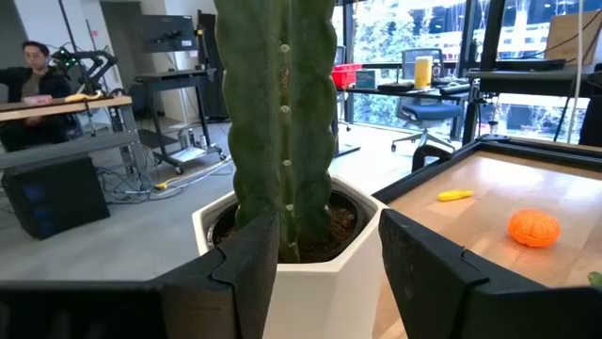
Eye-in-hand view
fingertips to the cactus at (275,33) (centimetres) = left 2.5 / up 6.9 / forward 7.6
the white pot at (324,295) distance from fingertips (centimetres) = 7.4
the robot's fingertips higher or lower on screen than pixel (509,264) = higher
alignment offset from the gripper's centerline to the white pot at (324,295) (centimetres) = right 0.1 / down 6.4
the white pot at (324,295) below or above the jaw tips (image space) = below
